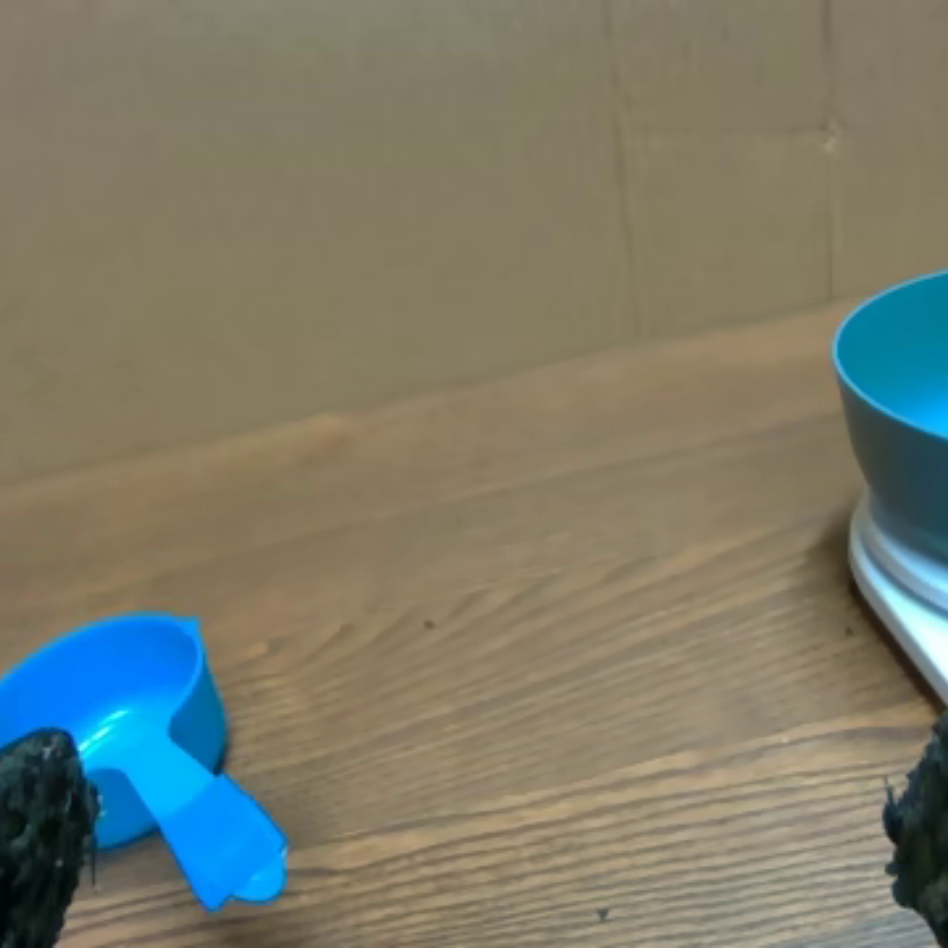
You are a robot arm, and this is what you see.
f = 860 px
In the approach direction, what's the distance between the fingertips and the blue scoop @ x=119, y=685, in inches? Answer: Still 8.2 in.
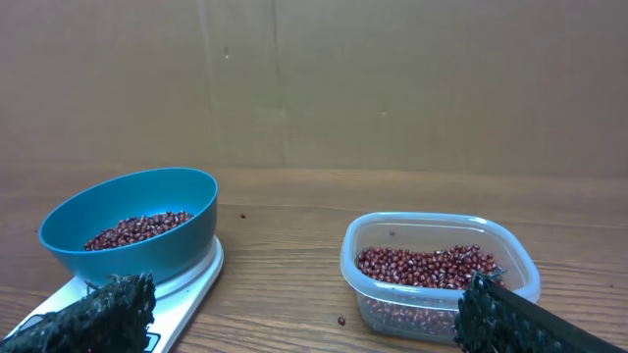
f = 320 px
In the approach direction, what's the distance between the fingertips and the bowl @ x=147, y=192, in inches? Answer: Still 11.2 in.
